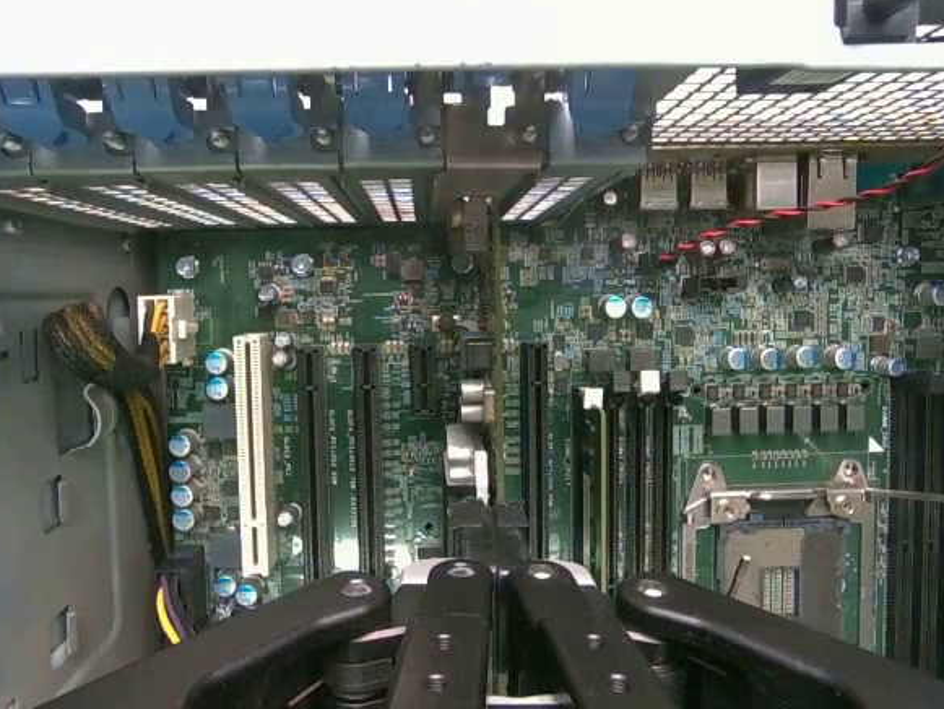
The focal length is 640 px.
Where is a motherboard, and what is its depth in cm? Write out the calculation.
Pixel: (678, 412)
Opposite edges: (167, 389), (894, 424)
Apparent size = sqrt((894 - 167)**2 + (424 - 389)**2) = 728 px
True size ~ 27.5 cm
Depth = focal length * true size / apparent size = 640 * 27.5 / 728 = 24.2 cm
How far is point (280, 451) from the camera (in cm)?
23.4
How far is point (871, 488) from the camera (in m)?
0.244
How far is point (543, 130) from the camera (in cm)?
12.6
